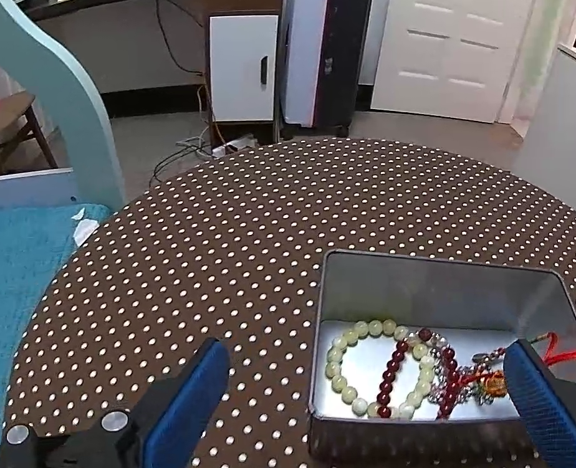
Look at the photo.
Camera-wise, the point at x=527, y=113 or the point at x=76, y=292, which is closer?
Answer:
the point at x=76, y=292
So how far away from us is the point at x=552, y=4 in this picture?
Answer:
1.54 m
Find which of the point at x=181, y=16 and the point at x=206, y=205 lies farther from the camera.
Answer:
the point at x=181, y=16
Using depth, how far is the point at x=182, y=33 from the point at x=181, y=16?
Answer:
0.10 m
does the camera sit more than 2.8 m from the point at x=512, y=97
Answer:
no
